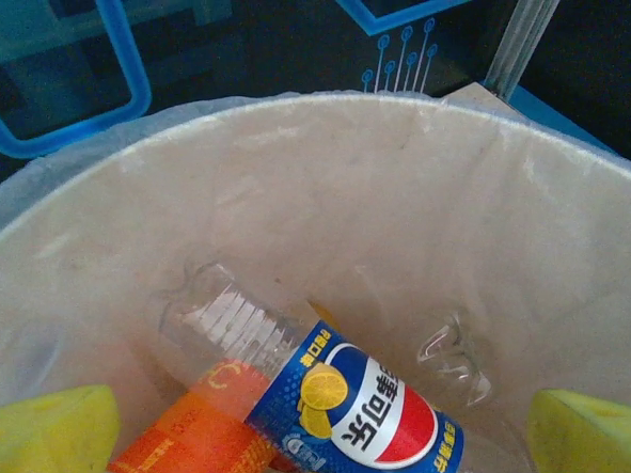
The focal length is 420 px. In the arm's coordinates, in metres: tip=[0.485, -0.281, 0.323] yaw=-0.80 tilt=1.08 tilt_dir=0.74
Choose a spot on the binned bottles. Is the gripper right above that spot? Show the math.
Binned bottles: at (363, 410)
Spot straight below the gripper: (309, 463)
Offset right in the image ≈ 0.020 m
Offset up in the image ≈ 0.017 m
Image right, in the arm's axes = (cos(yaw), sin(yaw)) = (cos(-0.80), sin(-0.80)) = (0.697, -0.717)
Image up, in the arm's axes = (-sin(yaw), cos(yaw)) = (0.717, 0.697)
Move = offset right * image right + offset up * image up = 0.020 * (0.697, -0.717) + 0.017 * (0.717, 0.697) = (0.026, -0.002) m
Goal = tip + move = (0.485, -0.281) + (0.026, -0.002) = (0.511, -0.283) m
Length of the move = sqrt(0.026^2 + (-0.002)^2) = 0.026 m
Lined up (within 0.02 m)? 0.026 >= 0.02, so no
